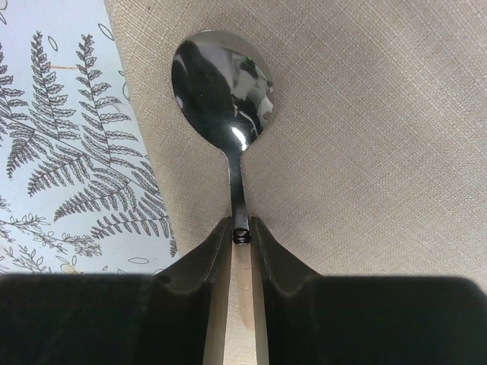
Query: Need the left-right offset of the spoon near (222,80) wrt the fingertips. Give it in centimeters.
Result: About 0.6 centimeters left, I think.
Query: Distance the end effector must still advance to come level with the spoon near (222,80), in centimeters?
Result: Roughly 1.8 centimeters ahead of the tips.
